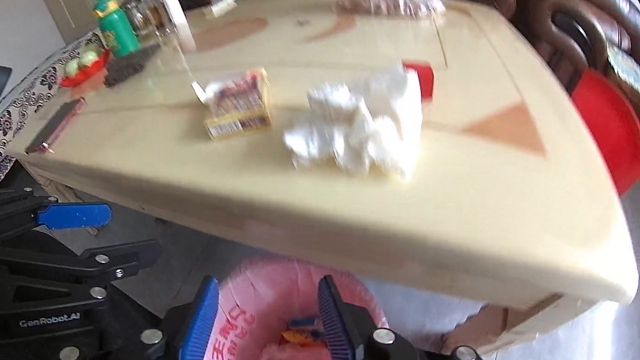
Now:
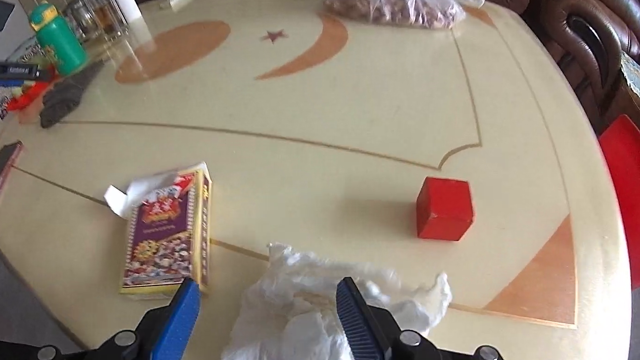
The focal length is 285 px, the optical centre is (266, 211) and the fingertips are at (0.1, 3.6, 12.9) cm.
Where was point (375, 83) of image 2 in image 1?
[374, 42]
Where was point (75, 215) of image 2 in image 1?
[152, 117]
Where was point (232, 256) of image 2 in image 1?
[284, 111]
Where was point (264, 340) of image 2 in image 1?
[313, 122]
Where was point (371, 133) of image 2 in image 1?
[372, 61]
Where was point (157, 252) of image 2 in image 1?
[237, 102]
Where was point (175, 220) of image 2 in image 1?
[249, 89]
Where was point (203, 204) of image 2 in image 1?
[266, 85]
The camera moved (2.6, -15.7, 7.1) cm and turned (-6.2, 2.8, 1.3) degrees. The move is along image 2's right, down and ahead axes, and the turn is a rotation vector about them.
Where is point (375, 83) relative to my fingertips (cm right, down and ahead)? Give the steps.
Match in image 1: (374, 42)
Lens distortion: too large to triangulate
Depth ≈ 24.5 cm
Right of the camera ≈ 10.6 cm
Down from the camera ≈ -12.6 cm
From the fingertips = (right, down, depth) - fingertips = (10.6, -12.6, 24.5) - (0.1, 3.6, 12.9) = (10.5, -16.2, 11.6) cm
Is that point where the fingertips would close? no
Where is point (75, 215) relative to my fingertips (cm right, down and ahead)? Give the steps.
Match in image 1: (152, 117)
Lens distortion: too large to triangulate
Depth ≈ 24.0 cm
Right of the camera ≈ -19.2 cm
Down from the camera ≈ 0.4 cm
From the fingertips = (right, down, depth) - fingertips = (-19.2, 0.4, 24.0) - (0.1, 3.6, 12.9) = (-19.3, -3.2, 11.1) cm
Is that point where the fingertips would close? no
